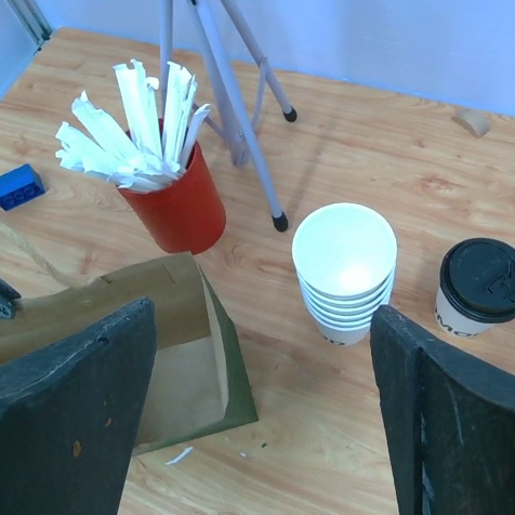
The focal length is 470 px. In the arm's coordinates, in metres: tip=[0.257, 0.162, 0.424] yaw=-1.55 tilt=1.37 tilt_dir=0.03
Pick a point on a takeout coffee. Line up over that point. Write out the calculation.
Takeout coffee: pixel (479, 287)
Going straight down, the gripper lands at: (309, 443)
Error right in the picture ≈ 0.175 m
Error up in the picture ≈ 0.127 m
Picture right, in the arm's axes = (cos(yaw), sin(yaw)) = (cos(-1.55), sin(-1.55)) = (0.021, -1.000)
Picture up, in the arm's axes = (-sin(yaw), cos(yaw)) = (1.000, 0.021)
Move = error right × picture right + error up × picture up = 0.175 × (0.021, -1.000) + 0.127 × (1.000, 0.021) = (0.131, -0.172) m
New position = tip + move = (0.257, 0.162) + (0.131, -0.172) = (0.388, -0.010) m
Distance to move = √(0.131² + (-0.172)²) = 0.216 m
Lined up to begin with (within 0.02 m)? 0.216 ≥ 0.02, so no
